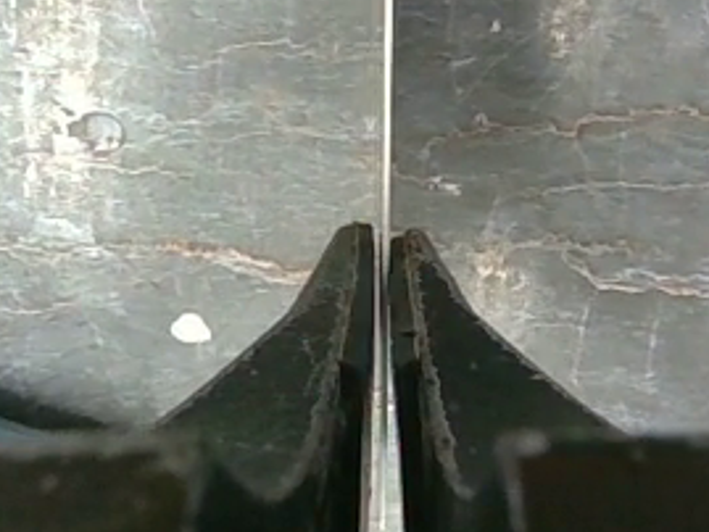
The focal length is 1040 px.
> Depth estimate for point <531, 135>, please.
~177 millimetres
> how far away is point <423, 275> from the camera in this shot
~123 millimetres
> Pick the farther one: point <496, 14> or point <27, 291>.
point <27, 291>
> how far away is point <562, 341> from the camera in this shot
~194 millimetres
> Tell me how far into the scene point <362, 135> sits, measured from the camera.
~179 millimetres
